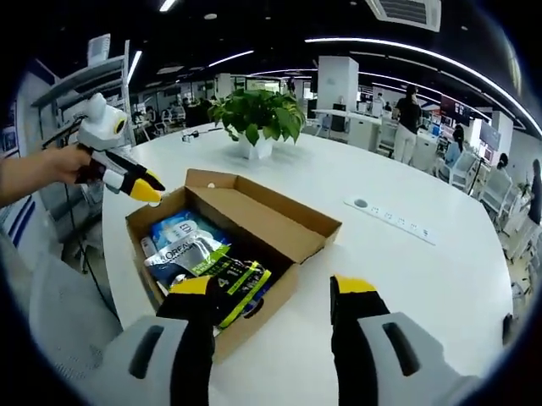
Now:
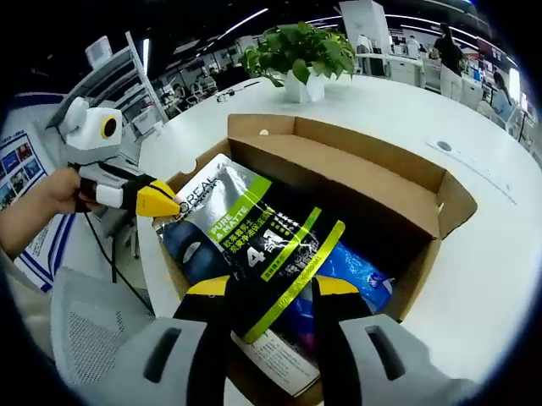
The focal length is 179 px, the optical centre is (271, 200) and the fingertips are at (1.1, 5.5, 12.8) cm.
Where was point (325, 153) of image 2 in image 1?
[250, 208]
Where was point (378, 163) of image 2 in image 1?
[290, 217]
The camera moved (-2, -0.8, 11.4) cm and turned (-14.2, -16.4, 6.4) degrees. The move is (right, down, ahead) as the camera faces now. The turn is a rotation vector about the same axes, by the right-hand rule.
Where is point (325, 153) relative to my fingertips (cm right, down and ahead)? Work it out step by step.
Match in image 1: (250, 208)
Lens distortion: too large to triangulate
Estimated depth ≈ 23.8 cm
Right of the camera ≈ 7.6 cm
Down from the camera ≈ -6.6 cm
Offset = (right, down, depth) - fingertips = (7.6, -6.6, 23.8) - (1.1, 5.5, 12.8) = (6.5, -12.1, 11.0) cm
Would closing now pinch that exact spot? no
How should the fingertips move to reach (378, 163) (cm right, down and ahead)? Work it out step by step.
Match in image 1: (290, 217)
Lens distortion: too large to triangulate
Estimated depth ≈ 23.6 cm
Right of the camera ≈ 16.3 cm
Down from the camera ≈ -5.6 cm
Offset = (right, down, depth) - fingertips = (16.3, -5.6, 23.6) - (1.1, 5.5, 12.8) = (15.2, -11.1, 10.8) cm
Would closing now pinch that exact spot? no
